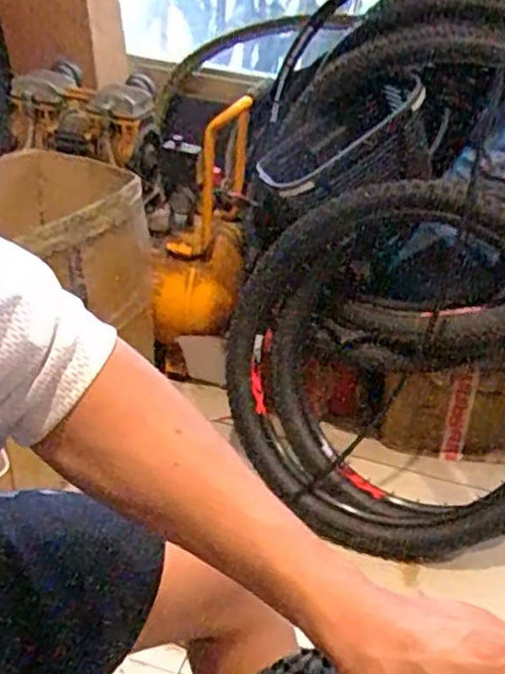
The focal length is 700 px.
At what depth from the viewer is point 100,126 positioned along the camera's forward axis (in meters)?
1.479

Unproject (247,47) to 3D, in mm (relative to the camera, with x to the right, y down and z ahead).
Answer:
(-5, -713, 1844)

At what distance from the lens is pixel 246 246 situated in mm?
1540

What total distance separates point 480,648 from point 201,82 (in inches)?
66.01

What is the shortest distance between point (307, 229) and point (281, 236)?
60 mm

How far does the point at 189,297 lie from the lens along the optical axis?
1.536 metres

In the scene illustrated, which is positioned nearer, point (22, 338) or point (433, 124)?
point (22, 338)

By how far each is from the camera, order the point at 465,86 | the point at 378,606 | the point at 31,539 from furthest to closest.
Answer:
the point at 465,86
the point at 31,539
the point at 378,606

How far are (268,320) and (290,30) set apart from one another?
2.294 ft

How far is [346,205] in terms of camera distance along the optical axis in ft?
4.767

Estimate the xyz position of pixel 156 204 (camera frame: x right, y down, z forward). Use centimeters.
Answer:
(-20.1, -27.5, 156.4)

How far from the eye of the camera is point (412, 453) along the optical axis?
1.545 metres

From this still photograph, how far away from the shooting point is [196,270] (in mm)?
1540

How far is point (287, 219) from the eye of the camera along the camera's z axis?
1.507 m

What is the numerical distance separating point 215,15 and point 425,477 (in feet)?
5.143

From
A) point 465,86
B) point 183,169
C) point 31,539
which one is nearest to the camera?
point 31,539

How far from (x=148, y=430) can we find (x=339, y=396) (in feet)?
3.897

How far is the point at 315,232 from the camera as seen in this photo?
1.495 meters

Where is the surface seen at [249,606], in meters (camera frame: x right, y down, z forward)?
(-0.003, 0.279, 0.694)

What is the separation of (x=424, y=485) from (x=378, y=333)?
0.339m

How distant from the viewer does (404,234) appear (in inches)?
55.36
